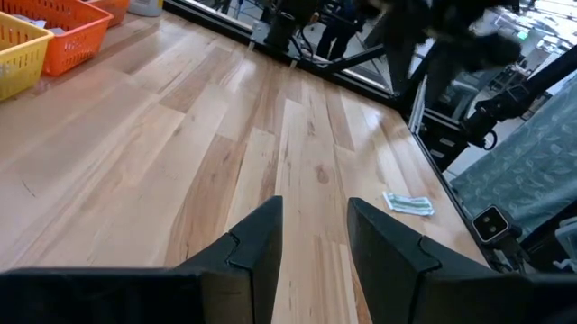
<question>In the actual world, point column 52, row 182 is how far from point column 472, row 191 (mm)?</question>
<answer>It comes to 2839mm.</answer>
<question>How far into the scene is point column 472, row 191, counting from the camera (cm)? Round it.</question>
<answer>The camera is 247cm from point column 472, row 191.</answer>
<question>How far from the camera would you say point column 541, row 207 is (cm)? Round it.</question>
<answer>It's roughly 197cm from the lens.</answer>
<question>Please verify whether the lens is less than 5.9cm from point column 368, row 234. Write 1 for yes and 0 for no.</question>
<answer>0</answer>
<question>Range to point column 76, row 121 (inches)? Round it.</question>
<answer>Looks like 12in.</answer>
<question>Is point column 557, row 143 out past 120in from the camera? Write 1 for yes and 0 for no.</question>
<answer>0</answer>
